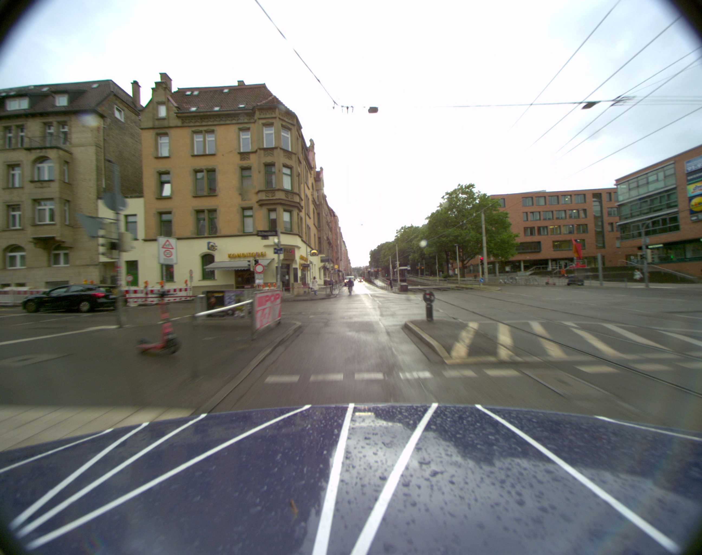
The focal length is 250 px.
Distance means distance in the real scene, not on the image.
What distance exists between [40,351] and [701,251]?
59.2 meters

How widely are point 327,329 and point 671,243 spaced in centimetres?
5362

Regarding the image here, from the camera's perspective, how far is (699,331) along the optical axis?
6755mm

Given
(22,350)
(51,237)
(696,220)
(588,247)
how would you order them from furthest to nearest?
(588,247) → (696,220) → (51,237) → (22,350)

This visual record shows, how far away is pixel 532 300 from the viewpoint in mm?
15395

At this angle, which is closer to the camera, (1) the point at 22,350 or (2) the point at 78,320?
(1) the point at 22,350

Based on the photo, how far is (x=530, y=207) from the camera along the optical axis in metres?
53.0

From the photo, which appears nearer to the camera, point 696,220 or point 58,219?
point 58,219

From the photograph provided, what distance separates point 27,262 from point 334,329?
30.8m

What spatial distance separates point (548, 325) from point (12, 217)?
38465mm

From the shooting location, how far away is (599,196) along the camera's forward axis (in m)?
53.2

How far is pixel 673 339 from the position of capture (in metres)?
6.14

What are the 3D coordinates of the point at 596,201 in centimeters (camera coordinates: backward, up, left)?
(-5455, 1741, -5407)

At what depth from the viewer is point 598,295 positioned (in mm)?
17615

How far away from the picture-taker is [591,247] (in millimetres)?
52491

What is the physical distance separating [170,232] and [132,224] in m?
2.68

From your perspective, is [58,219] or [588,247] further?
[588,247]

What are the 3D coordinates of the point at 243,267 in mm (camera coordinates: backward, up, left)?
(-18691, 968, 8221)

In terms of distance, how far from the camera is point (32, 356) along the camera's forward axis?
5209 millimetres

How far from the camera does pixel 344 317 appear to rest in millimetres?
10559

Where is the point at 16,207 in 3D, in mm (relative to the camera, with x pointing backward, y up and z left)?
(-21053, 6187, 28688)

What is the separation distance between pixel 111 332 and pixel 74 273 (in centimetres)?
2016

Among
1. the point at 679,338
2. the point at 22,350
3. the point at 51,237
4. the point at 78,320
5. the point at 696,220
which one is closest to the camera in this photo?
the point at 22,350
